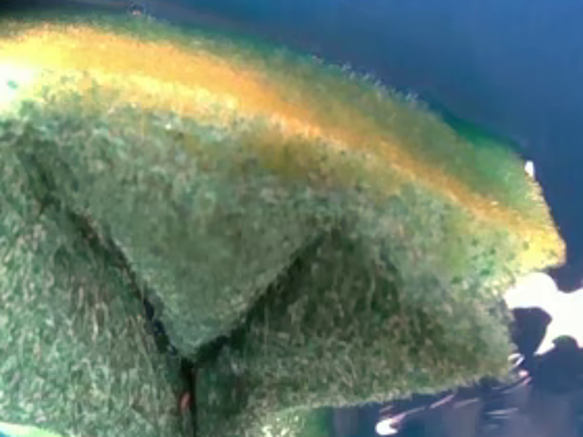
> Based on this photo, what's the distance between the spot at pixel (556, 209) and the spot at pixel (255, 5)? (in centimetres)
5.1cm
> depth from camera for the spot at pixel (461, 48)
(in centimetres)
8.9cm
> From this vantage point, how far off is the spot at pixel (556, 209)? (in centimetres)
10.0cm
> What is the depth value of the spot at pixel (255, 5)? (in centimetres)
8.2cm
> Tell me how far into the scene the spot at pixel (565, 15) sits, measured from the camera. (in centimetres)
9.0cm
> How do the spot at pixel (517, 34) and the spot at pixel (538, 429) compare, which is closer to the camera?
the spot at pixel (517, 34)
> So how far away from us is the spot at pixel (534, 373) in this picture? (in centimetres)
11.2cm
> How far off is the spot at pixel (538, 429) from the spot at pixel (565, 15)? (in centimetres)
6.6cm
